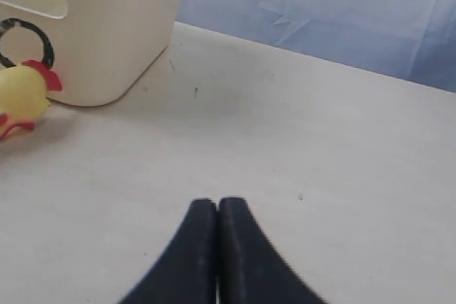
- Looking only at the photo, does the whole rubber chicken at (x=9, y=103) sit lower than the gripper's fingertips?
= no
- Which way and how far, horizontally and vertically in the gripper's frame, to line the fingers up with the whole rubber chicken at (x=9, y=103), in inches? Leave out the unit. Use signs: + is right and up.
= -6.4, -2.3
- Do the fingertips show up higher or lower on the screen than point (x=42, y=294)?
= higher
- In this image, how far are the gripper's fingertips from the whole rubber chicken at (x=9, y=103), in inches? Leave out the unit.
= 12.2
